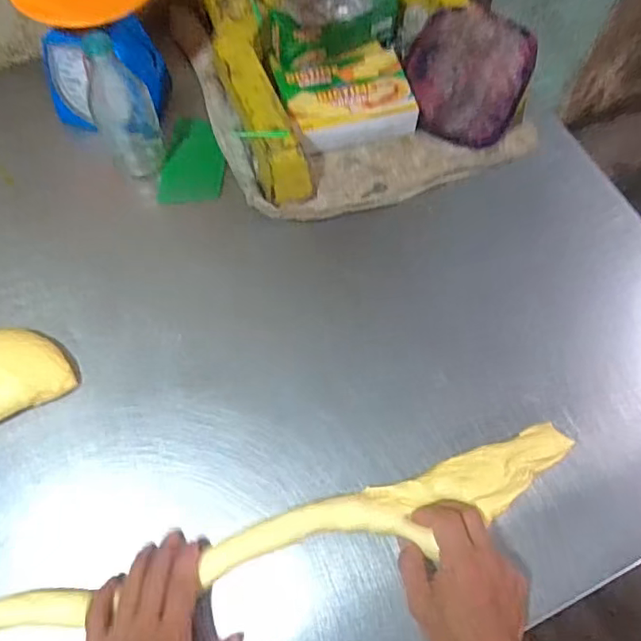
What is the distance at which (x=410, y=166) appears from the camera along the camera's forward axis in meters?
0.693

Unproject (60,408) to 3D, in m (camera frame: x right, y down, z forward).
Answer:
(-0.260, 0.089, 0.561)

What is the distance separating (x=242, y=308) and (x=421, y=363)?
0.203 metres

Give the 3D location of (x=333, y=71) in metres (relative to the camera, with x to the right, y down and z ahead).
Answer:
(0.016, -0.310, 0.697)

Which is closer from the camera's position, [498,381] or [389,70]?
[498,381]

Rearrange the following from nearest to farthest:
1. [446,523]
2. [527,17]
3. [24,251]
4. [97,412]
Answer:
[446,523], [97,412], [24,251], [527,17]

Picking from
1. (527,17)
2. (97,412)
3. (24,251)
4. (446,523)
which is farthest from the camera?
(527,17)

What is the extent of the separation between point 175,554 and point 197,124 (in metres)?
0.505

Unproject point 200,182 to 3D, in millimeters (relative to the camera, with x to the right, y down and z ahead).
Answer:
(-147, -168, 683)

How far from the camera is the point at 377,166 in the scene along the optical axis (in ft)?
2.273

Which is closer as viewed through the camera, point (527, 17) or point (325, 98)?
point (325, 98)

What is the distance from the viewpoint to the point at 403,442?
559mm

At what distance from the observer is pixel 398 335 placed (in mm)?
610

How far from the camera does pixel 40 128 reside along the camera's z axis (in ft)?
2.682

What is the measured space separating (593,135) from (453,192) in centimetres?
141.5

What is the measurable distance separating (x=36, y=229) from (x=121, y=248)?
0.100 metres

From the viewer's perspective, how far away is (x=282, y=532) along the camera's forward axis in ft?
1.661

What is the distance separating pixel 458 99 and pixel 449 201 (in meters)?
0.133

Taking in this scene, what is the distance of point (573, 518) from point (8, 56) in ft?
2.874

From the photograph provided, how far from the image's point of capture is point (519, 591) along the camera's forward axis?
1.544 ft

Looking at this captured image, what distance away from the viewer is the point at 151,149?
2.272 feet

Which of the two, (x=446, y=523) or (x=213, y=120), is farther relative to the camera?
(x=213, y=120)

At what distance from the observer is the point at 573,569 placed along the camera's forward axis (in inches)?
20.55
